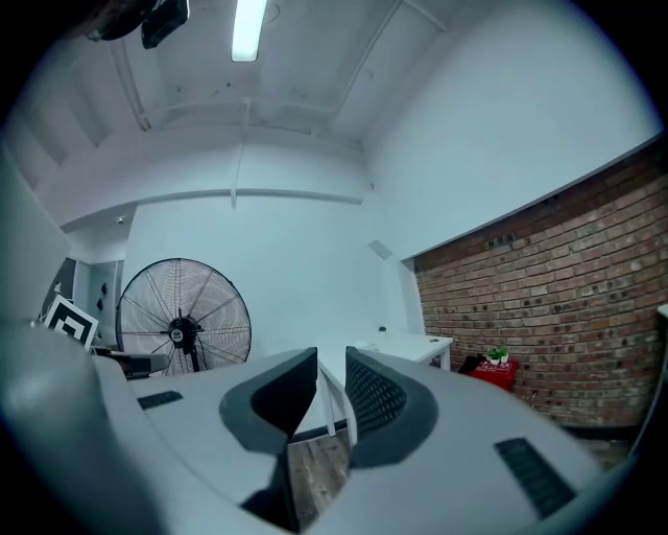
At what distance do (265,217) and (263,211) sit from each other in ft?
0.211

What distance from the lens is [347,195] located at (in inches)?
57.72

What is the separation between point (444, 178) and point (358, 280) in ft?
3.441

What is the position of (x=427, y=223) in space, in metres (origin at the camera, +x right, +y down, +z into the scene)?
(0.716, -0.366, 1.078)

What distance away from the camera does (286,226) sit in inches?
49.23

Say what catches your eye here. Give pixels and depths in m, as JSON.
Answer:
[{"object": "table leg", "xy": [326, 402], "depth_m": 0.977}]

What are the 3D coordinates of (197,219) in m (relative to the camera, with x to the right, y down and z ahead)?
(-1.084, -0.407, 0.999)

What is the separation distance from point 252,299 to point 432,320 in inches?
57.99

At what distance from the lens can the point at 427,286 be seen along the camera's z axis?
1279mm

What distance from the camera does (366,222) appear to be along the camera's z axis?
4.995 ft

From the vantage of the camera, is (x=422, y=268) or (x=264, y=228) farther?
(x=422, y=268)

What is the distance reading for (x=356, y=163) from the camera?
1644 mm

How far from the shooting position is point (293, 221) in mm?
1285

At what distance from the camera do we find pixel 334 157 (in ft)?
5.081

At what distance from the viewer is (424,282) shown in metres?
1.310

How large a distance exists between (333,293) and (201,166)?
165.7cm

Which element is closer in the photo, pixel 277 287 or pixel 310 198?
pixel 277 287

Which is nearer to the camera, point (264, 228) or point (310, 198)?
point (264, 228)
